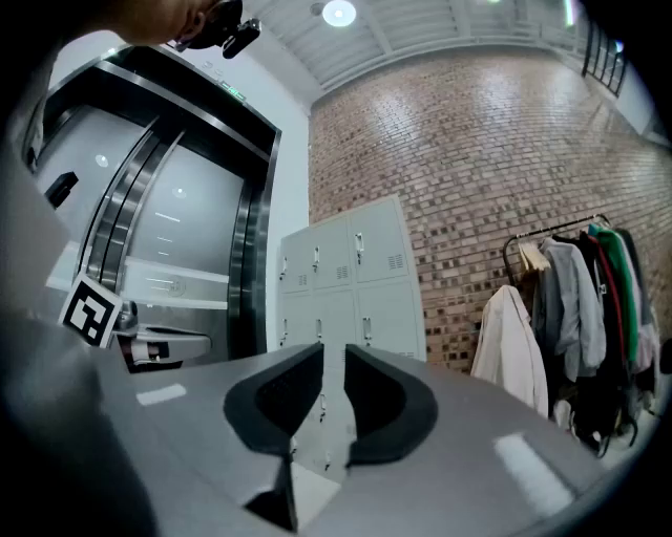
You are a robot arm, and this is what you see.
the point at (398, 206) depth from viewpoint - 0.74 m
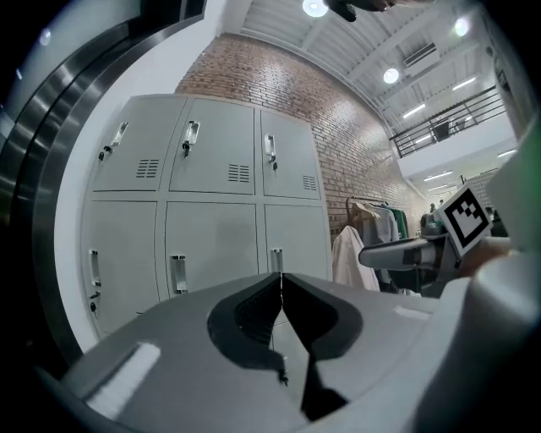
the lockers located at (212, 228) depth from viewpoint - 0.32 m
